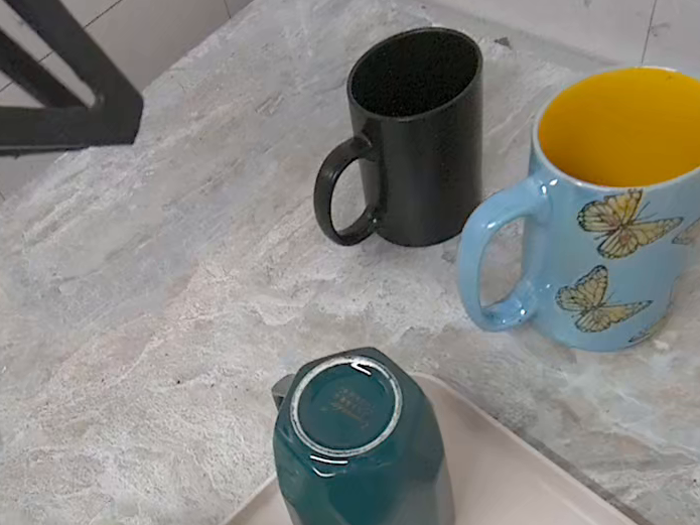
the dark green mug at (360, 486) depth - 10.4 inches
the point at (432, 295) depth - 18.2 inches
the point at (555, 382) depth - 15.9 inches
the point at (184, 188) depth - 22.8 inches
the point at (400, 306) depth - 18.1 inches
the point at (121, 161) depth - 24.4 inches
